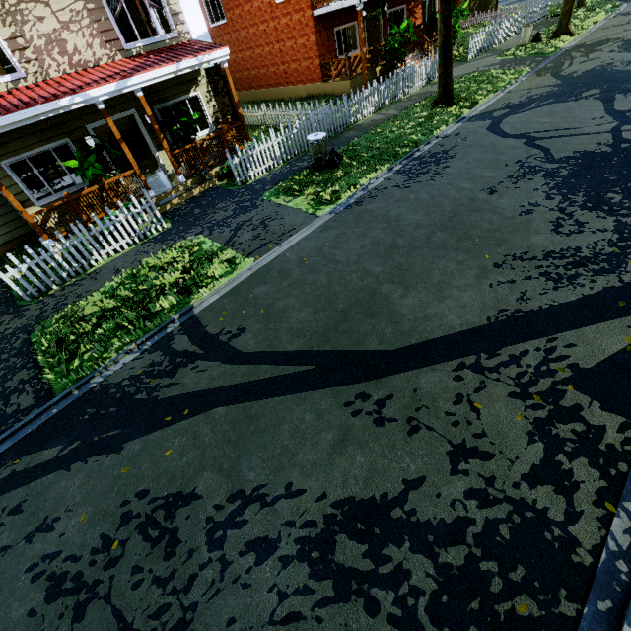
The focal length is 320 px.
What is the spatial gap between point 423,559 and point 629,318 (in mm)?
4196

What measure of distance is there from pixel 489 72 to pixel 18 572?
72.2ft

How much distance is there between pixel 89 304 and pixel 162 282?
5.92ft

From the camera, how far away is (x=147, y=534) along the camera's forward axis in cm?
362

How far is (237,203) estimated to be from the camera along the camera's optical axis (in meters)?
9.97

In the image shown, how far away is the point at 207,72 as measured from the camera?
1054 inches

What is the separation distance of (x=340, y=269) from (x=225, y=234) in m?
3.90

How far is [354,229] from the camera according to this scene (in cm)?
756

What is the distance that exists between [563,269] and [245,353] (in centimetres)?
546

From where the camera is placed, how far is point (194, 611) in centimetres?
304

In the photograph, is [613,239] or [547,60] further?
[547,60]

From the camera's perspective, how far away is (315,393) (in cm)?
449

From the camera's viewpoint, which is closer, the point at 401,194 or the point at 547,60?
the point at 401,194

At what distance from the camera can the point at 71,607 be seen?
10.7 feet

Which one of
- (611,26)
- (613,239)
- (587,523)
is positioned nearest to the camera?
(587,523)

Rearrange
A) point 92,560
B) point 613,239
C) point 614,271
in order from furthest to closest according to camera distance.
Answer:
point 613,239 → point 614,271 → point 92,560

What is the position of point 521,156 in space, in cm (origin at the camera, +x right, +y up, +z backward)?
(550, 426, -844)

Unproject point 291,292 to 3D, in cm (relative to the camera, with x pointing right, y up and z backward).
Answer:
(-48, 46, -632)

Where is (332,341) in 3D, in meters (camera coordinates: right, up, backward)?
(0.28, -0.43, -5.13)

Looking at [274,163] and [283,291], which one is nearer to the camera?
[283,291]

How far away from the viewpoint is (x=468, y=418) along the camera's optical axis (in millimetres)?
3803

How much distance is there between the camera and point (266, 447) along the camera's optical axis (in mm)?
4074

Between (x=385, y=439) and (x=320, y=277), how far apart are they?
3556mm
